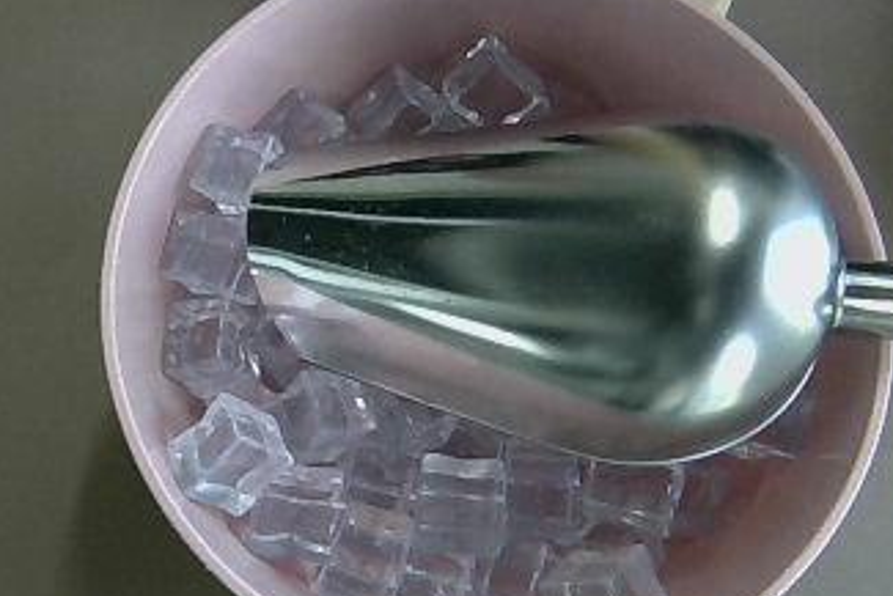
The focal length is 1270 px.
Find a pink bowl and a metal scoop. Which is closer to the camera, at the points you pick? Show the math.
Pink bowl: at (608, 31), depth ≈ 35.5 cm
Metal scoop: at (625, 292), depth ≈ 30.1 cm
Comparison: 30.1 < 35.5
Answer: metal scoop
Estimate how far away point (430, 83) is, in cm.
37.8
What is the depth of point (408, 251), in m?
0.32
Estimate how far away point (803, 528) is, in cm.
31.1
